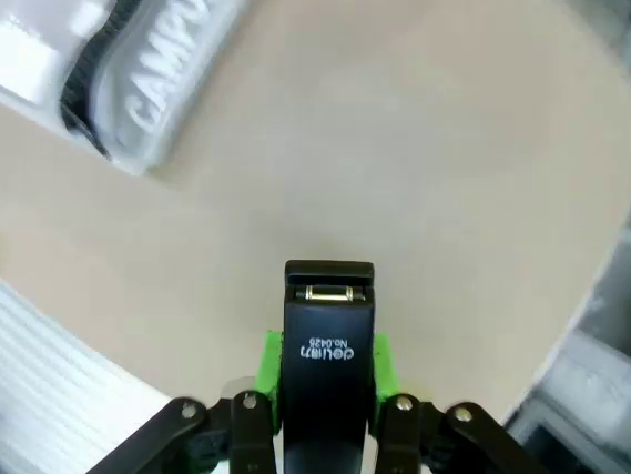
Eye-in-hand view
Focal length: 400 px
nearer item, the basket at (x=155, y=78) vs the stapler at (x=327, y=350): stapler
nearer of pixel (x=150, y=197) and pixel (x=36, y=405): pixel (x=150, y=197)
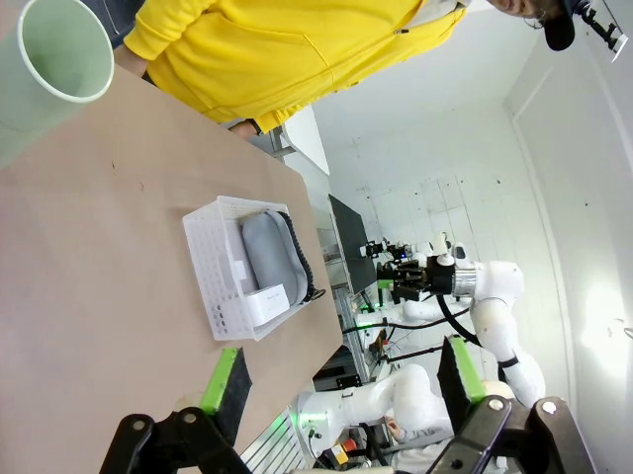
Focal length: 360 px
nearer item, pixel (x=482, y=292) vs the basket at (x=223, y=285): basket at (x=223, y=285)
nearer of pixel (x=250, y=66) and pixel (x=580, y=410): pixel (x=250, y=66)
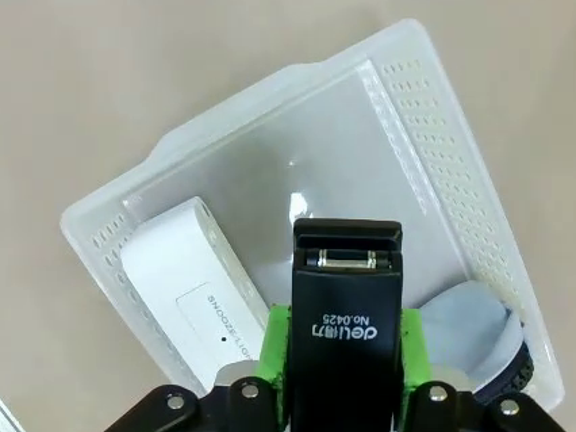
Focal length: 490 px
nearer item, the basket at (x=425, y=115) vs pixel (x=271, y=188): basket at (x=425, y=115)
nearer of pixel (x=463, y=230) and the stapler at (x=345, y=287): stapler at (x=345, y=287)
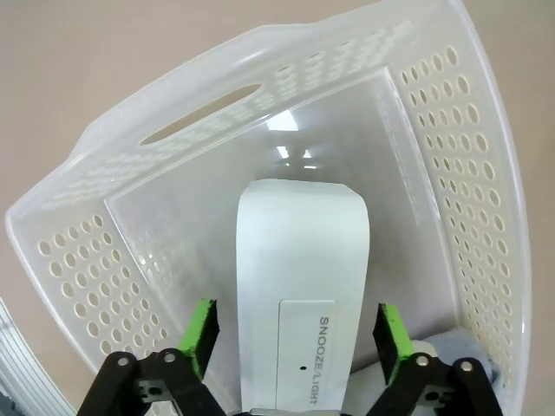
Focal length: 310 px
nearer item, the box at (x=303, y=235) vs pixel (x=281, y=147): box at (x=303, y=235)
nearer of pixel (x=195, y=384) and pixel (x=473, y=139): pixel (x=195, y=384)
